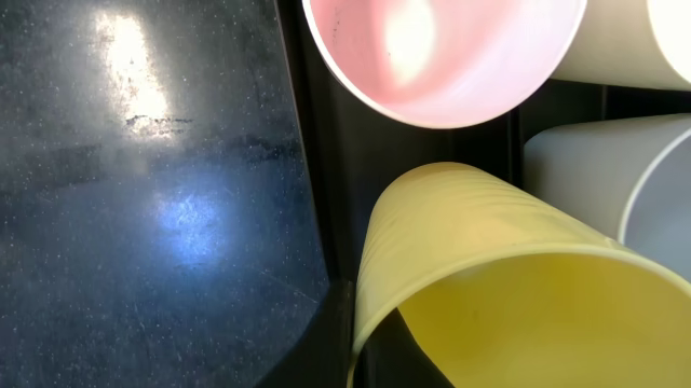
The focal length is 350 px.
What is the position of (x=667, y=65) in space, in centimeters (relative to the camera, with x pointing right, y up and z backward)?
(10.0, 3.9, -10.5)

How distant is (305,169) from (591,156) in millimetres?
129

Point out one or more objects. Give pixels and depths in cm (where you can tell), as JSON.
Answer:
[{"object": "white cup", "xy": [605, 162], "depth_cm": 12.9}, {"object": "yellow cup", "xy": [487, 291]}, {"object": "pink cup", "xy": [443, 54], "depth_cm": 16.7}]

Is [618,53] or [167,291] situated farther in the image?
[167,291]

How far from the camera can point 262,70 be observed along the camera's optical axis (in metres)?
0.17

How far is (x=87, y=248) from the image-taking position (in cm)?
17.8

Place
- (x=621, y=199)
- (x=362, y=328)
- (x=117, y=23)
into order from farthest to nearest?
(x=117, y=23)
(x=621, y=199)
(x=362, y=328)

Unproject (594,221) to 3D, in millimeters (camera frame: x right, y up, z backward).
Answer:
(94, -10, -127)

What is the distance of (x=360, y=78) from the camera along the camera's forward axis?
170 millimetres

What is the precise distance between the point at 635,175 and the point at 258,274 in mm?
172

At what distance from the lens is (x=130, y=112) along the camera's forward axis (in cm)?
16.8

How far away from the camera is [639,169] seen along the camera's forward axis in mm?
113

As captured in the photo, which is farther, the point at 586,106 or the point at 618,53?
the point at 586,106

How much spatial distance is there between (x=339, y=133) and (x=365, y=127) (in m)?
0.01

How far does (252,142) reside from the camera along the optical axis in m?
0.18

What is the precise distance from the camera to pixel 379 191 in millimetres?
194

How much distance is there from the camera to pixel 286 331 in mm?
208

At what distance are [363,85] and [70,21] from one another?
0.14 meters
